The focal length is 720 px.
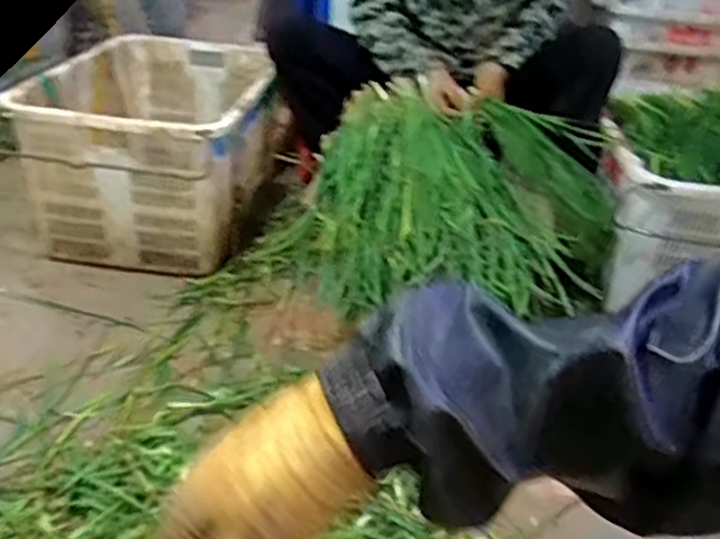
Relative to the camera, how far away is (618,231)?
4.304 feet

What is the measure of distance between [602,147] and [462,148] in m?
0.345

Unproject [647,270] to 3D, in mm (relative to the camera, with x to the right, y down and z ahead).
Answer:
(548, 1, 1355)

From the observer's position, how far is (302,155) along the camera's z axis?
1741 mm

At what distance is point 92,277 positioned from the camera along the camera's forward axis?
152.5 centimetres

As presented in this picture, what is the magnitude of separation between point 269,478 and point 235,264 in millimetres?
1261

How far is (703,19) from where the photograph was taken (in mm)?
1777

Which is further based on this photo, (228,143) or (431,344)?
(228,143)

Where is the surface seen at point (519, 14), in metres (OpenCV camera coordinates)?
(0.353, -0.565, 1.573)

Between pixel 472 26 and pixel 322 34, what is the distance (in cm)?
35.1

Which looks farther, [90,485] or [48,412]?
[48,412]

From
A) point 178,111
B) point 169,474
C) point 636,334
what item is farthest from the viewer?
point 178,111

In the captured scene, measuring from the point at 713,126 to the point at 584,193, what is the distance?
16.50 inches

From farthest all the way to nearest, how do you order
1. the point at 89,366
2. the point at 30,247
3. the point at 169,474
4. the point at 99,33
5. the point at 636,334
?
the point at 99,33 > the point at 30,247 > the point at 89,366 > the point at 169,474 > the point at 636,334

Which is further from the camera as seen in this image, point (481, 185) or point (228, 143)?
point (228, 143)

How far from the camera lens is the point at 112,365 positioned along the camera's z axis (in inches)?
50.43

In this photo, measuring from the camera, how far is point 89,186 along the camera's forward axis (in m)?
1.447

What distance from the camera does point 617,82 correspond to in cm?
160.6

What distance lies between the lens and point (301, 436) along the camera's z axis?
0.281 metres

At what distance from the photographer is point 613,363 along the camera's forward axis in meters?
0.267

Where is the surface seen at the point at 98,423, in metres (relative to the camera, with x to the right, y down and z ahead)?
(-0.414, 0.244, 1.141)

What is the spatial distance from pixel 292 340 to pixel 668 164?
79.9 centimetres

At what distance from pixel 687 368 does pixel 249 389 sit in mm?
963
